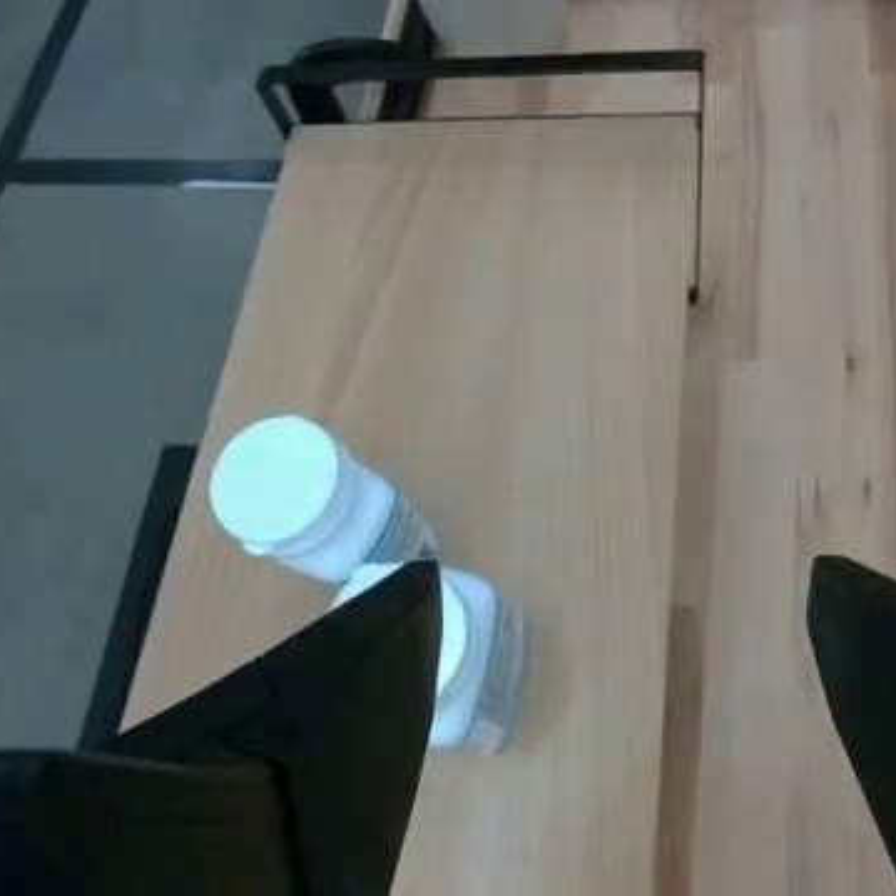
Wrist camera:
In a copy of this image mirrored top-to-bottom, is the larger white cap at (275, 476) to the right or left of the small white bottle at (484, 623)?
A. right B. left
B
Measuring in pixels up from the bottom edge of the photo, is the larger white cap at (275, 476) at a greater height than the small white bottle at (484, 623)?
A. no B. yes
B
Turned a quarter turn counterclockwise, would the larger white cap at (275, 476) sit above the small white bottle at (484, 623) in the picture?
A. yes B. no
B
